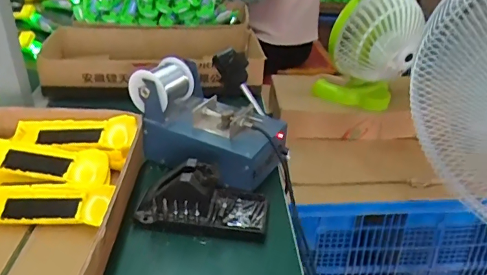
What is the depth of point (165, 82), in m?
0.603
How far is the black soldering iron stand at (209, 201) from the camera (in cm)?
54.9
